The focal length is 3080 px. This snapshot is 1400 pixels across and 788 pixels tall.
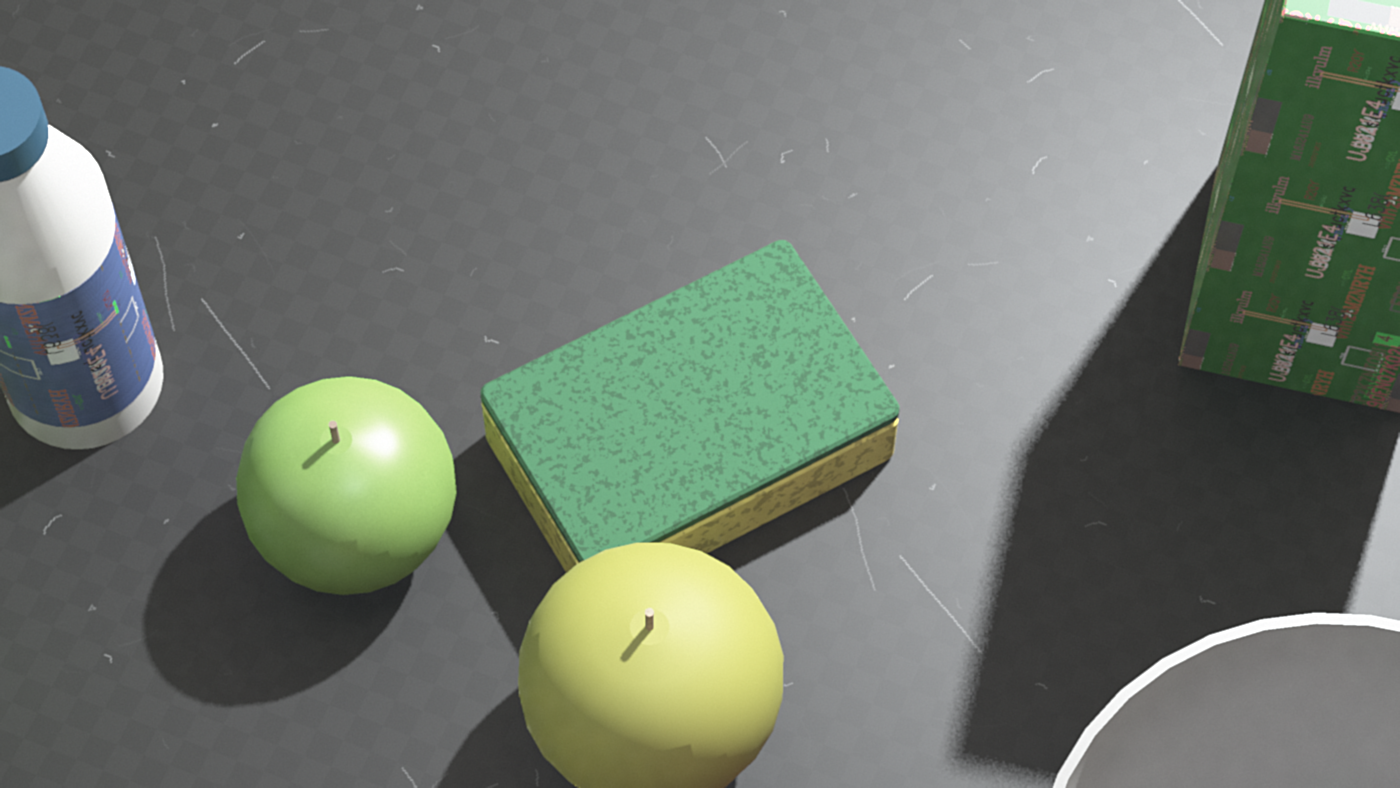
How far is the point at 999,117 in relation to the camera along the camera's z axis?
3.366 feet

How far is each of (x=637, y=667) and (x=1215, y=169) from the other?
28.8cm

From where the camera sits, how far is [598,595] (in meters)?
0.87

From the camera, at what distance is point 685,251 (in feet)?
3.29

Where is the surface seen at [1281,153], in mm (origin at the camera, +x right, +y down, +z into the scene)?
(163, -67, 865)

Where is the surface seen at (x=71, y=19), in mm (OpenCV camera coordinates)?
(-213, -127, 1043)

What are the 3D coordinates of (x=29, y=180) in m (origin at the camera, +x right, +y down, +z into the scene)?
(-0.186, -0.059, 0.854)

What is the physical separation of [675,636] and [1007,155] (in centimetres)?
24.1

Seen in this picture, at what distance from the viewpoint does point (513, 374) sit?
3.098ft

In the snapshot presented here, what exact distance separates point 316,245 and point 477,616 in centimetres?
14.3

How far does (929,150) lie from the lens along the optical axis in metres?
1.02

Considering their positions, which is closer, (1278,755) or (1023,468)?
(1278,755)

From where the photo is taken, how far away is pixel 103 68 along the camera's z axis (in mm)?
1034

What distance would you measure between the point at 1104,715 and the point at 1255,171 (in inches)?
6.35

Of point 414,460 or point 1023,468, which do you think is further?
point 1023,468

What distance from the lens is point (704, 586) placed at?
2.867 ft

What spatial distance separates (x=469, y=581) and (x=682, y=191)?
0.507 feet

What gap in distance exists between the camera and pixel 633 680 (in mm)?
858

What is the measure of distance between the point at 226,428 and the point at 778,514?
0.578ft

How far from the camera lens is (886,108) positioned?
3.371 ft

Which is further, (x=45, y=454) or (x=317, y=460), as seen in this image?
(x=45, y=454)
